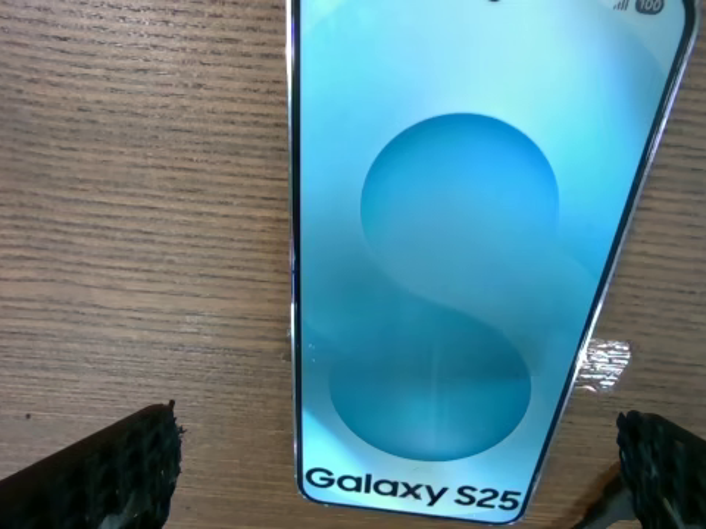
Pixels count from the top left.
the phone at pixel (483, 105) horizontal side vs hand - Right
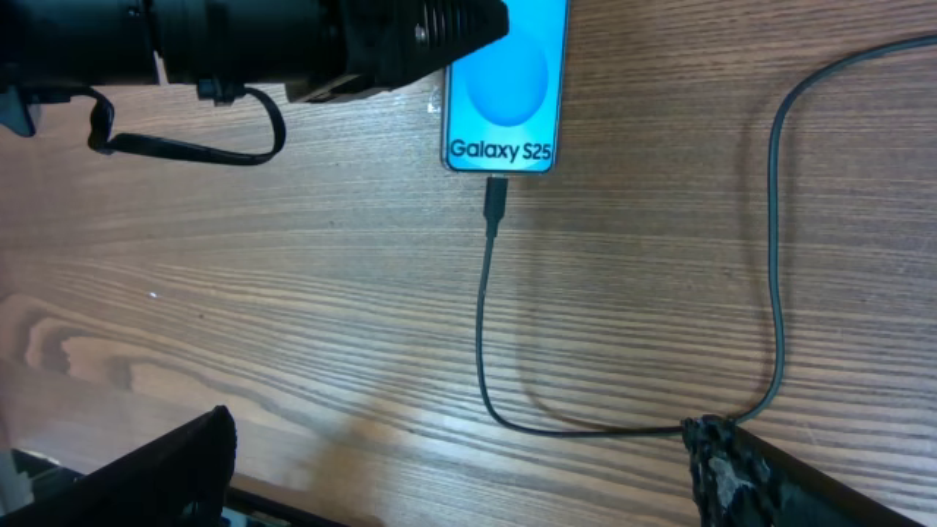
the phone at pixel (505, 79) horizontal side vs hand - Right
